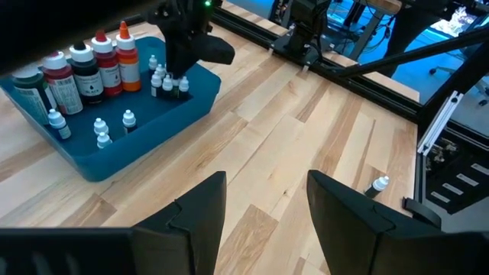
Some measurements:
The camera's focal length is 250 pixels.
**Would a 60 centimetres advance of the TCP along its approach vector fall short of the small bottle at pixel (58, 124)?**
No.

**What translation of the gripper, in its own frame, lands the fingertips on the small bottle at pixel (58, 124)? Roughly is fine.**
Left: 27 centimetres / down: 4 centimetres / forward: 22 centimetres.

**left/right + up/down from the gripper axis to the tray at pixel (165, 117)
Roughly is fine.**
Left: 13 centimetres / down: 4 centimetres.

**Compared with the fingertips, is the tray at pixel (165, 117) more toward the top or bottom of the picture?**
Top.

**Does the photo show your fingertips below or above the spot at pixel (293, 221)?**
Above.

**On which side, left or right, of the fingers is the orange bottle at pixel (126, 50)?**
Left.

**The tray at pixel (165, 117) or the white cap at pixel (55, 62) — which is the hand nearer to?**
The tray.

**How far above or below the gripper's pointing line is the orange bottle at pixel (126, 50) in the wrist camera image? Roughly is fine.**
Up: 6 centimetres.

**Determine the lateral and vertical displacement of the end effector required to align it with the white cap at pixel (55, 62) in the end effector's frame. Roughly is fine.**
Left: 26 centimetres / up: 4 centimetres.

